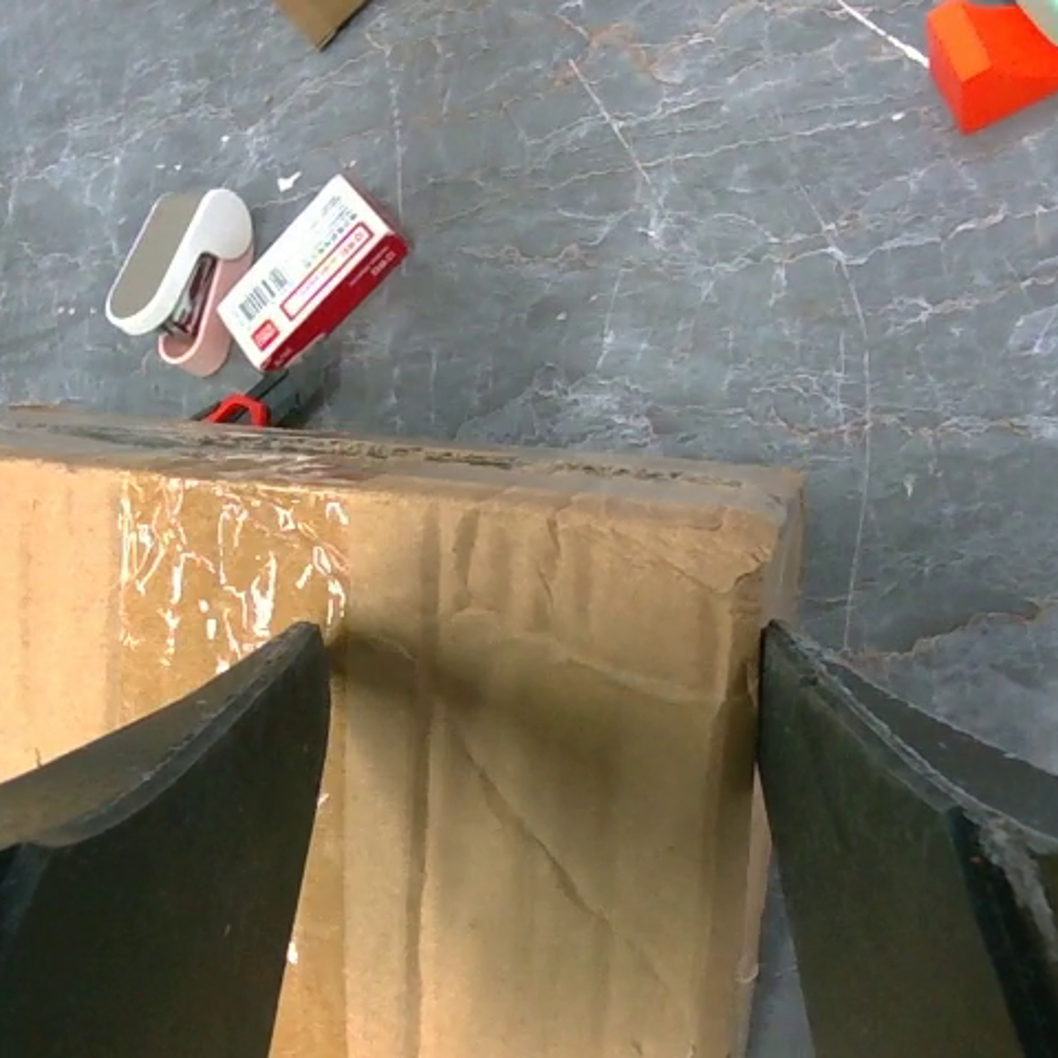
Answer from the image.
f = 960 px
[request] I'm curious how long the box @ (336,252) is.
[reply] Roughly 6.8 cm
[request] I want to know how far the box @ (336,252) is from the camera.
[reply] Roughly 33.4 cm
